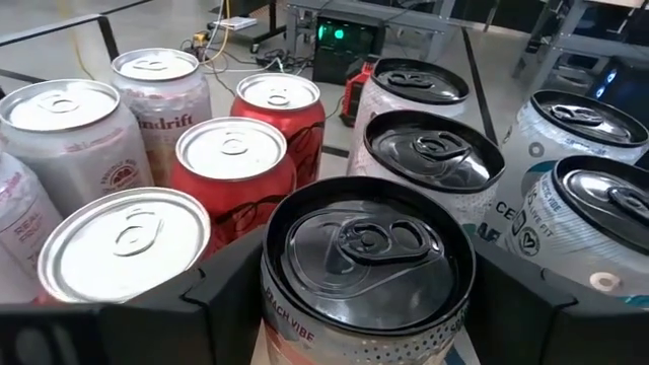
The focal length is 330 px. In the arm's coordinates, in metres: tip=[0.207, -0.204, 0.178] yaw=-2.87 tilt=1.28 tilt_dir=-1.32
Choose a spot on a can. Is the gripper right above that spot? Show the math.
Can: at (368, 266)
Going straight down, the gripper lands at: (360, 239)
Gap right in the picture ≈ -0.001 m
Gap up in the picture ≈ -0.021 m
Picture right, in the arm's axes = (cos(yaw), sin(yaw)) = (cos(-2.87), sin(-2.87)) = (-0.963, -0.268)
Picture up, in the arm's axes = (-sin(yaw), cos(yaw)) = (0.268, -0.963)
Move = gap right × picture right + gap up × picture up = -0.001 × (-0.963, -0.268) + (-0.021) × (0.268, -0.963) = (-0.005, 0.020) m
Goal = tip + move = (0.207, -0.204) + (-0.005, 0.020) = (0.202, -0.184) m
Length of the move = √((-0.005)² + 0.020²) = 0.021 m
Lined up (within 0.02 m)? 0.021 ≥ 0.02, so no
